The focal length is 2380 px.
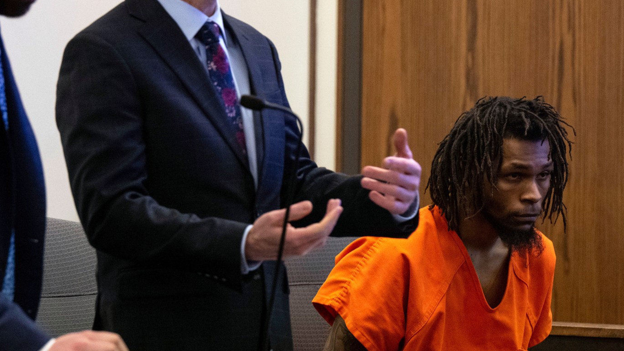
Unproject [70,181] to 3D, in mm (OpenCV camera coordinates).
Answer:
(-368, 9, 3625)

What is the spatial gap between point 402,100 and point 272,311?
178 inches

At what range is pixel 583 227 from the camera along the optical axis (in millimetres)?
7694

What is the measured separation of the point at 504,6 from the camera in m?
8.05

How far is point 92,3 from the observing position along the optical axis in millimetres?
8345

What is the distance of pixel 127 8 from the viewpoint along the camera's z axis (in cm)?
393

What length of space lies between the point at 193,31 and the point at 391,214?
449mm

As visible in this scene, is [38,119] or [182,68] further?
[38,119]

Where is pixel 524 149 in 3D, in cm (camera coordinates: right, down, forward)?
(44, -5, 495)

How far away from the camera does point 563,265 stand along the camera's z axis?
7.74 metres

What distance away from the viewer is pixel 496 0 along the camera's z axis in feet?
26.5

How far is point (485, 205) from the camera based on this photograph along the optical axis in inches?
197

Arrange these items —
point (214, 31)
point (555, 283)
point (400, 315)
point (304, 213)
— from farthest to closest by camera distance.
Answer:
1. point (555, 283)
2. point (400, 315)
3. point (214, 31)
4. point (304, 213)

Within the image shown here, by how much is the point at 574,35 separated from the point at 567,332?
197cm

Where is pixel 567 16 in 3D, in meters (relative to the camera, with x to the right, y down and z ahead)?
(0.84, -0.52, 7.86)

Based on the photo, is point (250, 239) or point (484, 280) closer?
point (250, 239)

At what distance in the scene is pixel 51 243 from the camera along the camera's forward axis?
21.0 feet

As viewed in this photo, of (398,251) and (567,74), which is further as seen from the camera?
(567,74)

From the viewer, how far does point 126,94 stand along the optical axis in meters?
3.71

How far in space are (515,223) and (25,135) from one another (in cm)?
186

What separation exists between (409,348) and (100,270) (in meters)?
1.00

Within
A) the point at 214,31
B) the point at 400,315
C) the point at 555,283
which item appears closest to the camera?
the point at 214,31

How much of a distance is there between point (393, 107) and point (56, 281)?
2.33 meters
